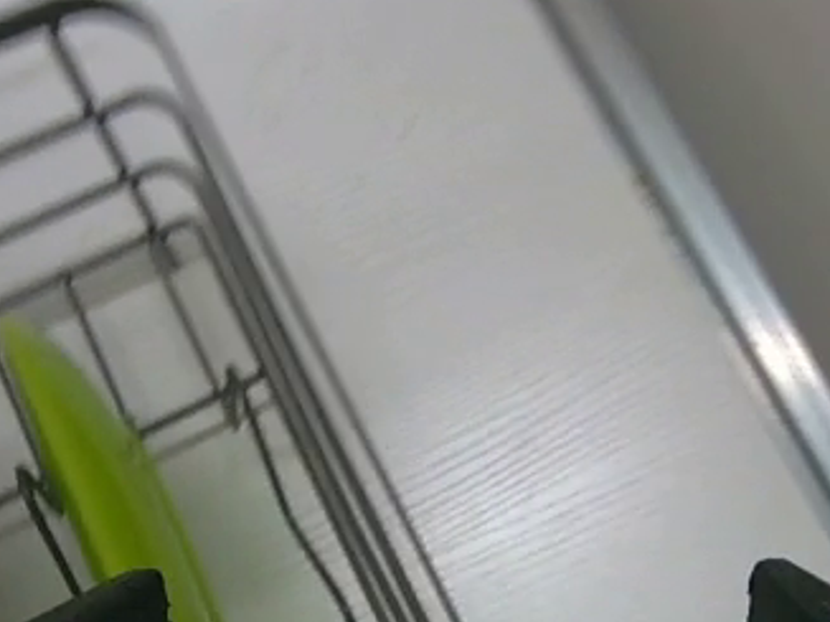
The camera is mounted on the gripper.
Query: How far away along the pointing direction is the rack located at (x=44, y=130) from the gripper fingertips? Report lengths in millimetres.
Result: about 240 mm
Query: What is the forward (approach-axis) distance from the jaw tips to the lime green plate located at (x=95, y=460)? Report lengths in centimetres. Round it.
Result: about 5 cm
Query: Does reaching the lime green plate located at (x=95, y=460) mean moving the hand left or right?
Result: left
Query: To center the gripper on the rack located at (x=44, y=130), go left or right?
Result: left
